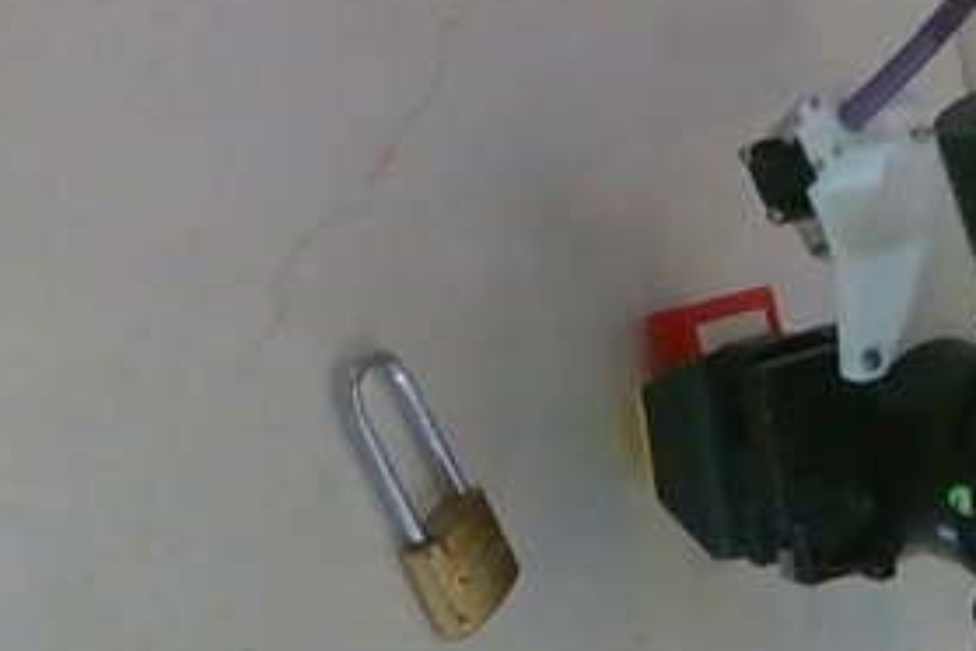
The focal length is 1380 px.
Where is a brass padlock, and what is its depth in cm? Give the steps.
Position in the image: (456, 558)
Endpoints: (358, 360), (486, 617)
Apparent span = sqrt((486 - 358)**2 + (617 - 360)**2) = 287 px
Real span ~ 7.1 cm
Distance from the camera = focal length * real span / apparent span = 1380 * 7.1 / 287 = 34.1 cm
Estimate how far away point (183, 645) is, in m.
0.284
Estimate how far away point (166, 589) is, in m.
0.285
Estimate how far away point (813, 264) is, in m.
0.572
